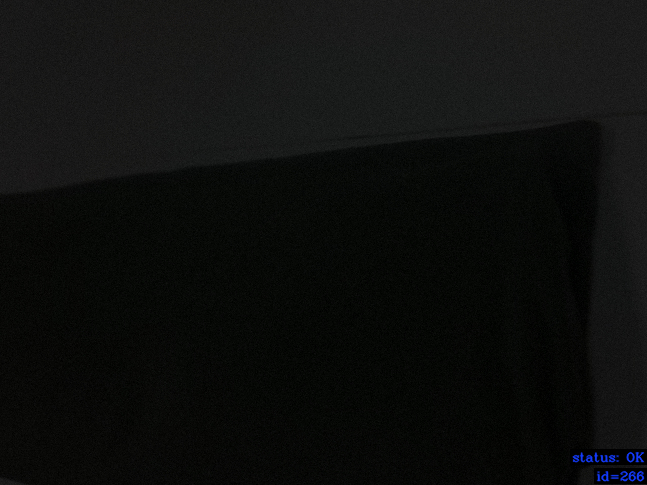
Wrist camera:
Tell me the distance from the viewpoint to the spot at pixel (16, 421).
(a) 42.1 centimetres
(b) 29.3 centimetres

(a)

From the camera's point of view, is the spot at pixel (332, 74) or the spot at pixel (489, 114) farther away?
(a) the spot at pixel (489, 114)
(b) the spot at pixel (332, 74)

(b)

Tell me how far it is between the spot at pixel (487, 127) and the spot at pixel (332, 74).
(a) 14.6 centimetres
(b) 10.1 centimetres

(a)

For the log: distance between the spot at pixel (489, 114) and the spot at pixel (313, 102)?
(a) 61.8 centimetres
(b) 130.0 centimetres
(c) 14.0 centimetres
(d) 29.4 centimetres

(c)

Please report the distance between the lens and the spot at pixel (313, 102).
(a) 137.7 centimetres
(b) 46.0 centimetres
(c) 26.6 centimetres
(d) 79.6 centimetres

(b)

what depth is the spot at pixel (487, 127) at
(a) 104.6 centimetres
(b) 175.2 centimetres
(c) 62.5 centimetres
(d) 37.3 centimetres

(d)

